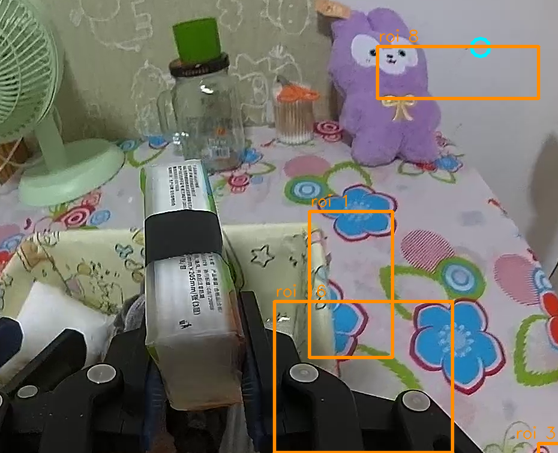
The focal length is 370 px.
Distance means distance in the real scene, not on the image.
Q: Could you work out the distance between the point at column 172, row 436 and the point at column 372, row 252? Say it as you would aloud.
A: Twenty-three centimetres.
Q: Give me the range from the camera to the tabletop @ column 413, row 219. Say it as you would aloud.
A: Thirty-six centimetres.
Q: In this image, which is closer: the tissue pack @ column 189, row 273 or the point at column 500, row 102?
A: The tissue pack @ column 189, row 273.
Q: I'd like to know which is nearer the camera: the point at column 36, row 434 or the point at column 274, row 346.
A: The point at column 36, row 434.
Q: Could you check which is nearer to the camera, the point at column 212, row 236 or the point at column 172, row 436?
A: The point at column 212, row 236.
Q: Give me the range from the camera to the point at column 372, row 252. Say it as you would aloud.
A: Thirty-three centimetres.
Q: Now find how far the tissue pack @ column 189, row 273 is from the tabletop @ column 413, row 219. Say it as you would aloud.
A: Thirty-one centimetres.
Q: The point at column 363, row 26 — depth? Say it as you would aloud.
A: Forty-three centimetres.
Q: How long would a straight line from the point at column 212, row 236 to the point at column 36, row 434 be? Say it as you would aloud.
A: Seven centimetres.
